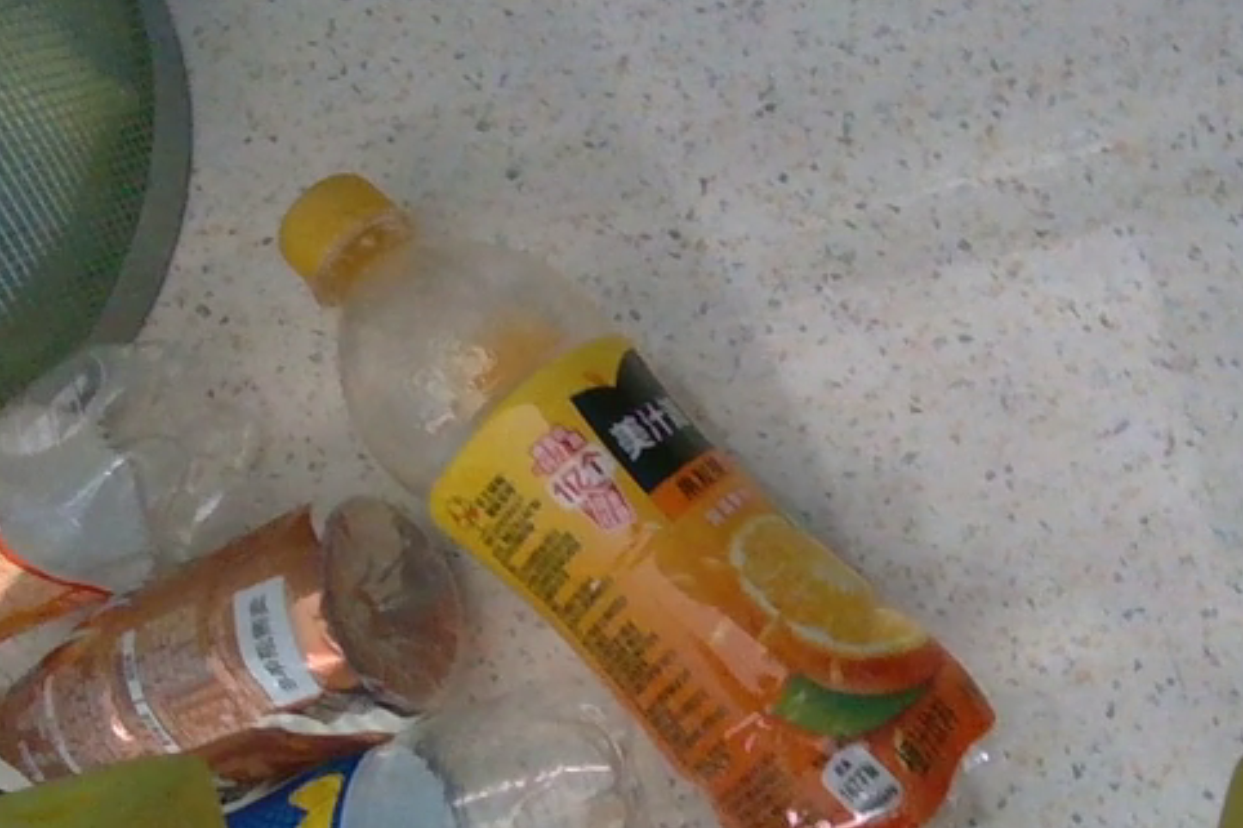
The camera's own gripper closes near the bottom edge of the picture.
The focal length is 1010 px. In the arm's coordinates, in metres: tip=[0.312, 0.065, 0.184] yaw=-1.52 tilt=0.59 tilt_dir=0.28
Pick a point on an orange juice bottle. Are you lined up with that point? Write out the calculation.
Orange juice bottle: at (821, 718)
Going straight down, the gripper lands at: (802, 667)
Offset right in the picture: about 0.004 m
Offset up in the picture: about -0.009 m
Picture right, in the arm's axes = (cos(yaw), sin(yaw)) = (cos(-1.52), sin(-1.52)) = (0.051, -0.999)
Picture up, in the arm's axes = (-sin(yaw), cos(yaw)) = (0.999, 0.051)
Move = offset right * picture right + offset up * picture up = 0.004 * (0.051, -0.999) + (-0.009) * (0.999, 0.051) = (-0.009, -0.004) m
New position = tip + move = (0.312, 0.065) + (-0.009, -0.004) = (0.303, 0.061) m
Distance to move = sqrt((-0.009)^2 + (-0.004)^2) = 0.010 m
Lined up (within 0.02 m)? 0.010 < 0.02, so yes
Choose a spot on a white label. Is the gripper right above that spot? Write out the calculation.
White label: at (272, 653)
Going straight down, the gripper lands at: (802, 667)
Offset right in the picture: about -0.114 m
Offset up in the picture: about 0.003 m
Picture right, in the arm's axes = (cos(yaw), sin(yaw)) = (cos(-1.52), sin(-1.52)) = (0.051, -0.999)
Picture up, in the arm's axes = (-sin(yaw), cos(yaw)) = (0.999, 0.051)
Move = offset right * picture right + offset up * picture up = -0.114 * (0.051, -0.999) + 0.003 * (0.999, 0.051) = (-0.003, 0.114) m
New position = tip + move = (0.312, 0.065) + (-0.003, 0.114) = (0.309, 0.179) m
Distance to move = sqrt((-0.003)^2 + 0.114^2) = 0.114 m
Lined up (within 0.02 m)? 0.114 >= 0.02, so no
